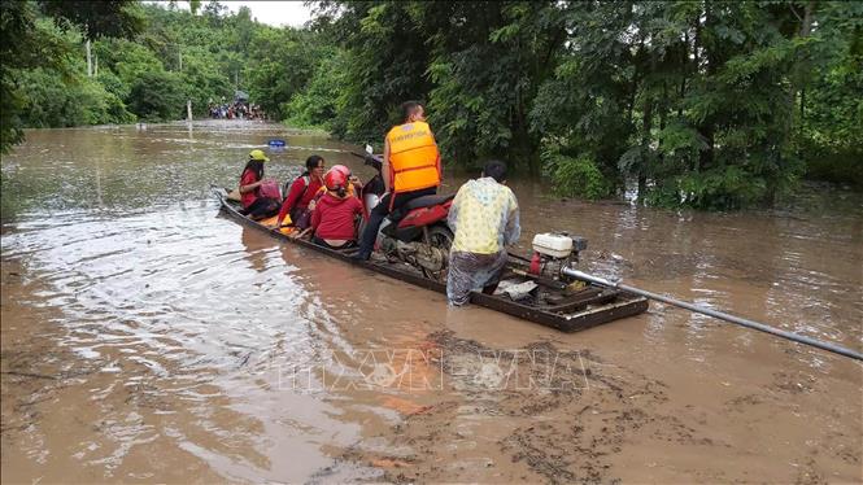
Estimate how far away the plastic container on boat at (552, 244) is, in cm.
591.8
